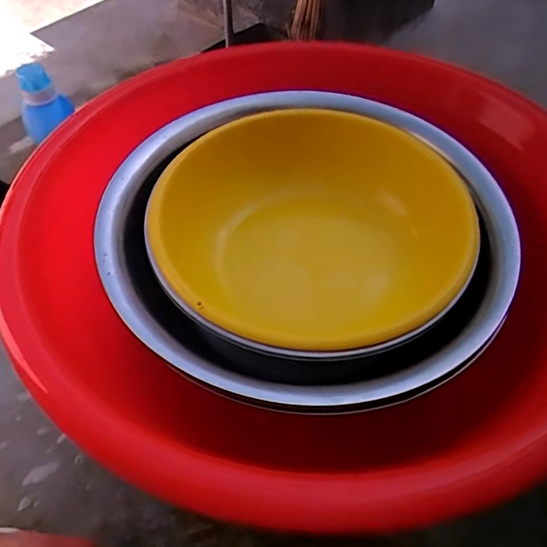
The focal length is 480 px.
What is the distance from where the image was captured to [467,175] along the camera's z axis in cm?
59.3

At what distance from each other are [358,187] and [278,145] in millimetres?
128

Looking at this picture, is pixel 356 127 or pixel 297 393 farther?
pixel 356 127

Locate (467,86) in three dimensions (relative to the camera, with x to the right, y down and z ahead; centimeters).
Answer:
(24.2, -23.4, 59.8)

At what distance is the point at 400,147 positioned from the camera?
65.7 cm

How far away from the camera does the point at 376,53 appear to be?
26.71 inches

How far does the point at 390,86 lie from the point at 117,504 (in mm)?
720

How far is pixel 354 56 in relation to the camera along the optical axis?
0.669 meters

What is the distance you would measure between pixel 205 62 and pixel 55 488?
668 mm

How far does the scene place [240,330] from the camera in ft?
1.498

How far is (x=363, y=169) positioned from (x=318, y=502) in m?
0.475

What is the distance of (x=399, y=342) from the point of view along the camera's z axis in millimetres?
459

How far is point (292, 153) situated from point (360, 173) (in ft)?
0.332

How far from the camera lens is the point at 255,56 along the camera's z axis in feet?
2.243

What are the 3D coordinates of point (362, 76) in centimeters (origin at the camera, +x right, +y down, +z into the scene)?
(12.4, -27.3, 66.3)

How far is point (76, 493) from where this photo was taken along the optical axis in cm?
72.3

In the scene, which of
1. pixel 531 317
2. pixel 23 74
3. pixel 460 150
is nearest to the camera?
pixel 531 317

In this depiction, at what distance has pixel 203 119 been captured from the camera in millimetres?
665

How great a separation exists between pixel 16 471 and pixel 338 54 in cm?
79.2

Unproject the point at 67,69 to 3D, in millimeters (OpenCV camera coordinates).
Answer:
(-626, -619, 1454)

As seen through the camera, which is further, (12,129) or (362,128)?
(12,129)

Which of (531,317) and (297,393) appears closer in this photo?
(297,393)

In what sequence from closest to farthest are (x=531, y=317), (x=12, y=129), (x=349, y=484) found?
(x=349, y=484), (x=531, y=317), (x=12, y=129)
